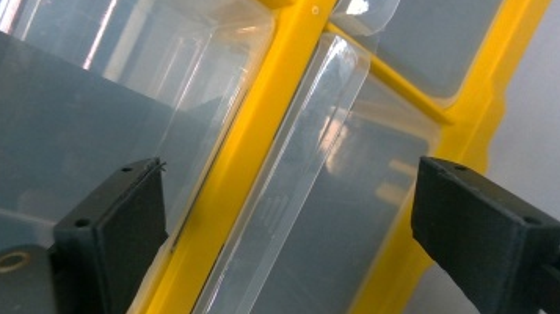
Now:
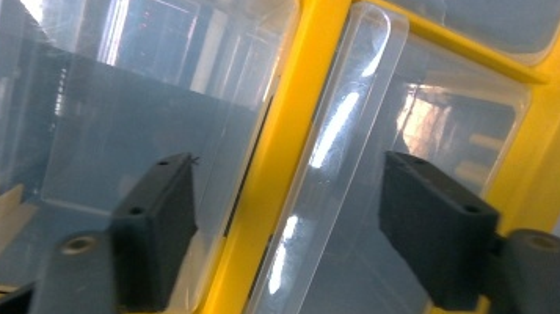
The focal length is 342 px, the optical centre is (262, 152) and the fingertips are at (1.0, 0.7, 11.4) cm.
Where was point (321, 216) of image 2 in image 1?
[276, 229]
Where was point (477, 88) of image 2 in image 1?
[399, 121]
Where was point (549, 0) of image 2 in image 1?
[459, 57]
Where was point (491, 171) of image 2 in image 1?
[408, 195]
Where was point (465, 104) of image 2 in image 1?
[386, 133]
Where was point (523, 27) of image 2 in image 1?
[441, 76]
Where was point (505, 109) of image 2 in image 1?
[421, 142]
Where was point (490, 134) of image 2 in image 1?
[407, 162]
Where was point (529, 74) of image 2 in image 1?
[442, 115]
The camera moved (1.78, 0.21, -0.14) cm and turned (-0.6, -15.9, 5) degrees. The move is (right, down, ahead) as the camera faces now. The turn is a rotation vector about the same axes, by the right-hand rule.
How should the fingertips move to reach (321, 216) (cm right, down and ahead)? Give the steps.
In image 1: (276, 229)
Lens distortion: small
With the camera's turn undone = (276, 229) rotated by (0.6, 15.9, -5) degrees = (382, 223)
Shift in x = 382 - 321 = 61 px
Pixels from centre = 382 - 262 = 120 px
Depth = (focal length × move right - pixels from centre × move ahead) / shift = (342 × 1.78 - 120 × (-0.14)) / 61 = (608.76 - (-16.8)) / 61 = 625.56 / 61 = 10.3 cm
Right of the camera = (x - centre x) × depth / focal length = (321 - 262) × 10.3 / 342 = 1.8 cm
Down from the camera = (y - centre y) × depth / focal length = (216 - 152) × 10.3 / 342 = 1.9 cm
Offset = (right, down, depth) - fingertips = (1.8, 1.9, 10.3) - (1.0, 0.7, 11.4) = (0.8, 1.2, -1.1) cm
Between the fingers? yes
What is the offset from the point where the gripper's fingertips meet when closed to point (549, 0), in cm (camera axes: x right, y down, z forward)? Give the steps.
In image 1: (459, 57)
Lens distortion: small
With the camera's turn undone = (459, 57) rotated by (0.6, 15.9, -5) degrees = (602, 4)
Shift in x = 602 - 549 = 53 px
Pixels from centre = 602 - 262 = 340 px
Depth = (focal length × move right - pixels from centre × move ahead) / shift = (342 × 1.78 - 340 × (-0.14)) / 53 = (608.76 - (-47.6)) / 53 = 656.36 / 53 = 12.4 cm
Right of the camera = (x - centre x) × depth / focal length = (549 - 262) × 12.4 / 342 = 10.4 cm
Down from the camera = (y - centre y) × depth / focal length = (0 - 152) × 12.4 / 342 = -5.5 cm
Offset = (right, down, depth) - fingertips = (10.4, -5.5, 12.4) - (1.0, 0.7, 11.4) = (9.4, -6.2, 1.0) cm
Between the fingers? no
